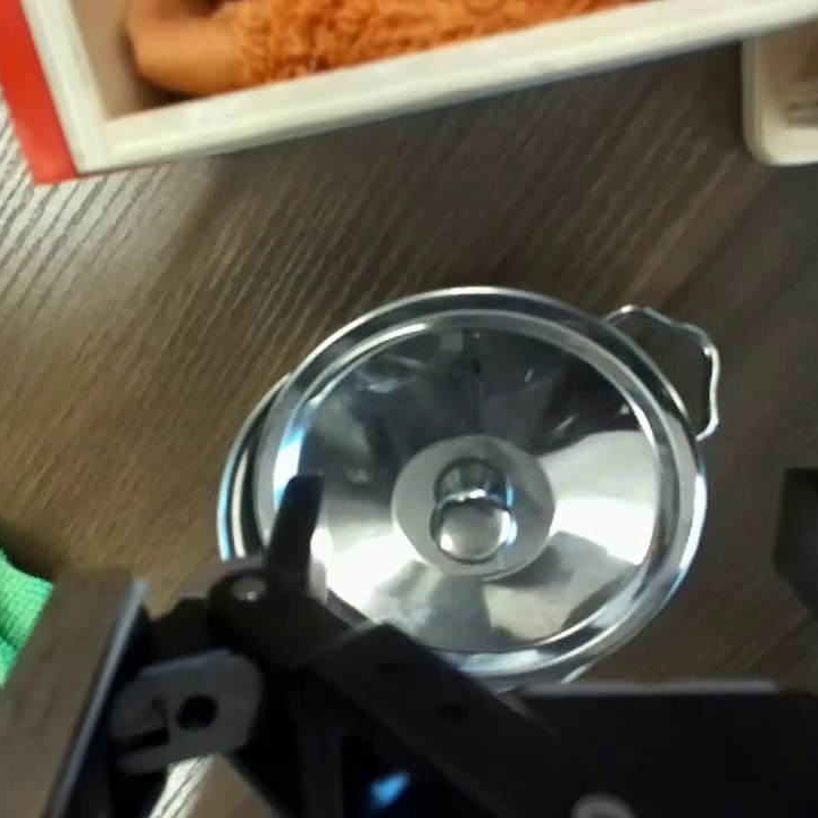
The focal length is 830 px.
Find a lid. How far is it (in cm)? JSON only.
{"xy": [478, 412], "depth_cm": 18.6}
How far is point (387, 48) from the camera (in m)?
0.122
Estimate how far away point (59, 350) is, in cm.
21.5
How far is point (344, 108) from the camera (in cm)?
10.9
